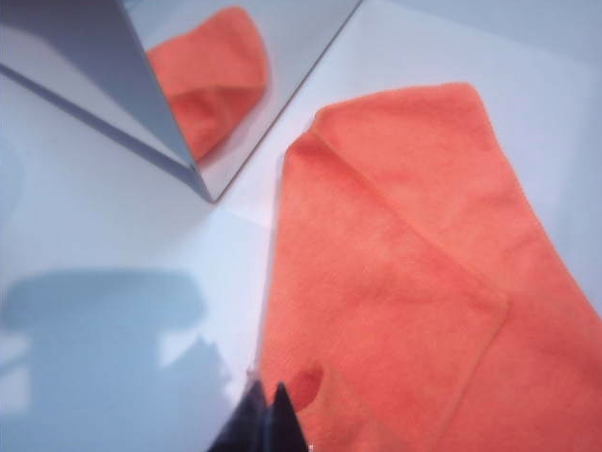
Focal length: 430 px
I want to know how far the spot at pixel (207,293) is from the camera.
The camera is 21.3 cm from the spot at pixel (207,293).
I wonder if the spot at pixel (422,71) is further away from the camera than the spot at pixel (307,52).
yes
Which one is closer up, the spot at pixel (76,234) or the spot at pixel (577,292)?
Pretty sure it's the spot at pixel (76,234).
